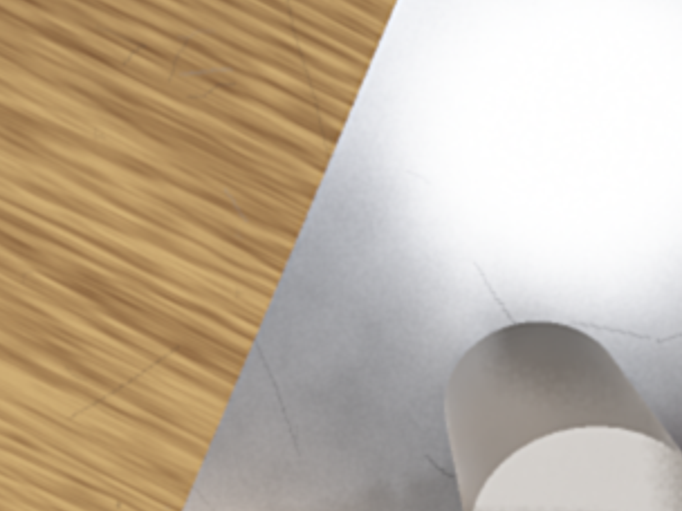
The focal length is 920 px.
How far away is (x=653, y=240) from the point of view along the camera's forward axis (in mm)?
201

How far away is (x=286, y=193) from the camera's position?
7.94 inches

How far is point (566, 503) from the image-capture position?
15.5cm

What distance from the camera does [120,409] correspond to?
0.21 m

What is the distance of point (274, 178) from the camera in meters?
0.20

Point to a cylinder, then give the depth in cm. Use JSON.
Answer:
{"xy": [573, 485], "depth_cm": 15.4}

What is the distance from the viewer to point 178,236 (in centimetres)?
20.5

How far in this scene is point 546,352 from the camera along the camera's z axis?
18.6 centimetres

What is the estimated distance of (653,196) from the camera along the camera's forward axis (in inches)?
7.81
